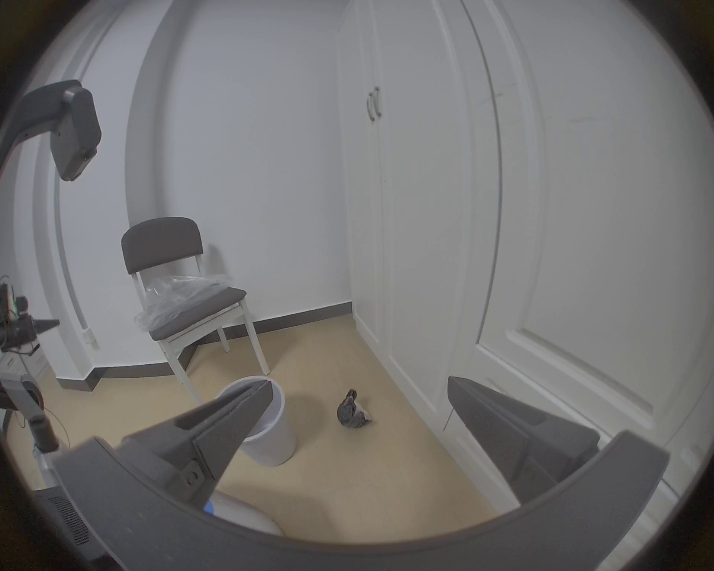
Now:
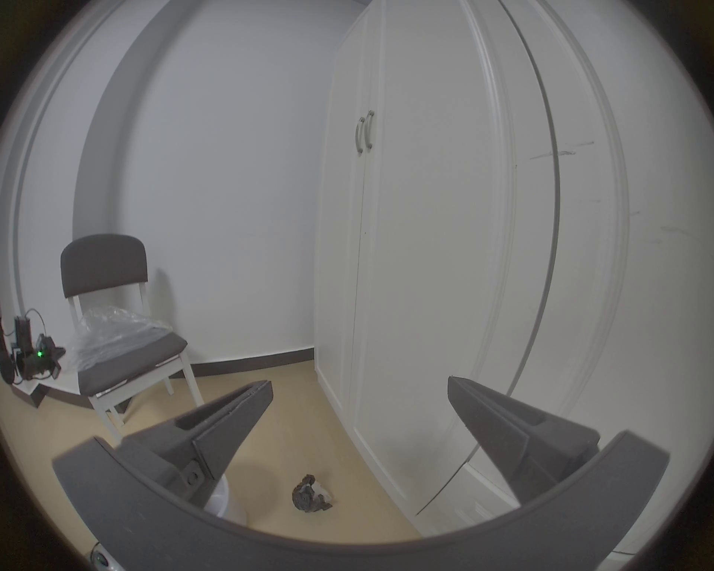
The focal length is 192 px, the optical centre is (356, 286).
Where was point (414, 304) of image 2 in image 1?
[424, 223]
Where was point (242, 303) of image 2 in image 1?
[286, 265]
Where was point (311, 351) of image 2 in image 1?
[350, 305]
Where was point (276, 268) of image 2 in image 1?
[313, 231]
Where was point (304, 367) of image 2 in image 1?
[344, 318]
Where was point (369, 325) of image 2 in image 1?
[395, 253]
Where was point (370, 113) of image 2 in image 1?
[376, 88]
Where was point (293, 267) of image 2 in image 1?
[328, 229]
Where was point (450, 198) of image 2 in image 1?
[436, 142]
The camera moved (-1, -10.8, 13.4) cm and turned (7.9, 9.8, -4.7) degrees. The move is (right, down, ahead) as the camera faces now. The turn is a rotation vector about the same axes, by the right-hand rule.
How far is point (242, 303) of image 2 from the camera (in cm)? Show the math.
Same point in image 1: (286, 265)
Lens distortion: too large to triangulate
Estimated depth: about 90.9 cm
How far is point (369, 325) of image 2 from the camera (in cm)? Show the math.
Same point in image 1: (395, 253)
Lens distortion: small
Without the rotation = (395, 253) rotated by (-7.9, -9.8, 4.7) degrees = (363, 282)
Disparity in y = 282 - 325 = -43 px
Pixels from centre = 282 - 286 = -4 px
Depth = (focal length * move down - pixels from centre * move ahead) / disparity = (192 * (-10.8) - (-4) * 13.4) / (-43) = (-2073.6 - (-53.6)) / (-43) = -2020 / (-43) = 47.0 cm
